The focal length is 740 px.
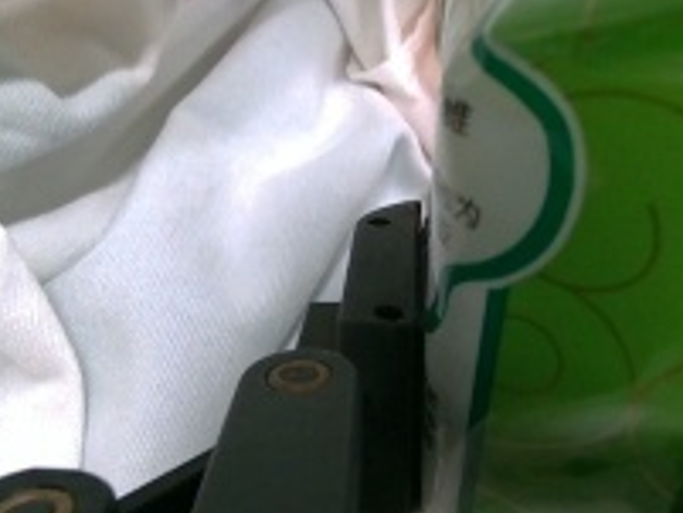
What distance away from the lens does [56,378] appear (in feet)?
0.43

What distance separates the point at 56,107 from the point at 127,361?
4.8 centimetres

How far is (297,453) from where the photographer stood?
0.218 ft

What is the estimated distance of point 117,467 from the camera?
0.433 feet

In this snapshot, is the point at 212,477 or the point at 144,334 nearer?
the point at 212,477

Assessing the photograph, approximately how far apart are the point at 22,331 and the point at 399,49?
11.2 centimetres

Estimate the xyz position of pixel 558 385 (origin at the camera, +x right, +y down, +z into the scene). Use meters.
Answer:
(0.019, 0.011, 0.062)

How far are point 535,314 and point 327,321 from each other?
0.154ft

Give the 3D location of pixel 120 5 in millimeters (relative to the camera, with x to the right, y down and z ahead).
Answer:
(-45, -52, 159)

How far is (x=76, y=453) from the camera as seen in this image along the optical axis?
0.13 meters

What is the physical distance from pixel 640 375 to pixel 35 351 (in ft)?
0.34

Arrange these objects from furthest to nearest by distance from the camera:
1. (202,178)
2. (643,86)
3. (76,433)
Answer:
(202,178)
(76,433)
(643,86)

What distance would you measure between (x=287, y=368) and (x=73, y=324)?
0.07 metres

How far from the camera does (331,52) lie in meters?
0.19

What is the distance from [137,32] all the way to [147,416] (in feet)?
0.26

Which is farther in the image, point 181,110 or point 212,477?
point 181,110

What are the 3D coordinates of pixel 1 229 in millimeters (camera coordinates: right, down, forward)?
(-56, -4, 132)

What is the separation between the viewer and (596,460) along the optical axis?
0.07 metres

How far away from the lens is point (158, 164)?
155 millimetres

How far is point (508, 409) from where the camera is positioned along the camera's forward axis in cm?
6.5

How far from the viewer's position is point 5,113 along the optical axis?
0.14m

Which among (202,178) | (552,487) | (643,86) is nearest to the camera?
(643,86)

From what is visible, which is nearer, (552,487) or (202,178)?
(552,487)
